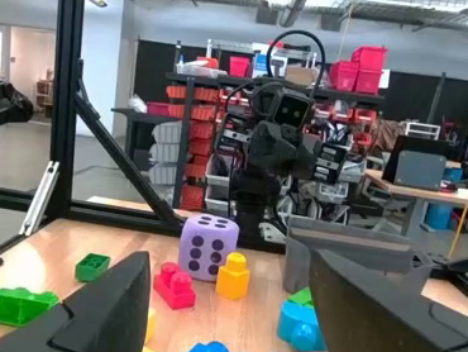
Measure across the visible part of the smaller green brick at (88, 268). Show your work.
True size: about 4.7 cm
Edge pixels: (78, 280), (102, 255)
Size in pixels = sqrt((102 - 78)^2 + (280 - 255)^2) = 35 px
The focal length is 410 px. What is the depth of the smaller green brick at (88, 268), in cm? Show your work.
Depth = focal length * true size / size in pixels = 410 * 4.7 / 35 = 55.1 cm
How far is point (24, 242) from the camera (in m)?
0.652
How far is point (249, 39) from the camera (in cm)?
482.6
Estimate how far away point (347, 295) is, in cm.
8.3
